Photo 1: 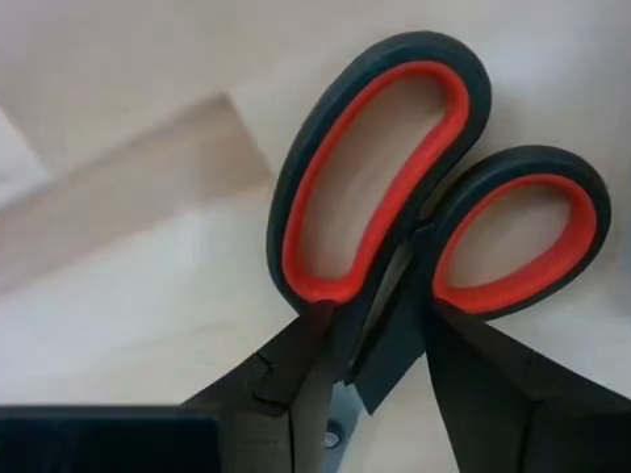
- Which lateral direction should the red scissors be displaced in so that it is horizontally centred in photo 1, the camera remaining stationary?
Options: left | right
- left
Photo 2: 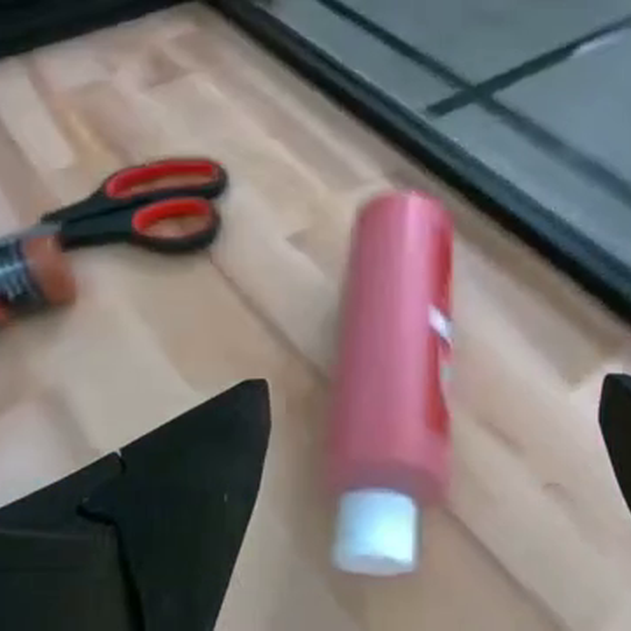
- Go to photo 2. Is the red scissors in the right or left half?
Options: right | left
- left
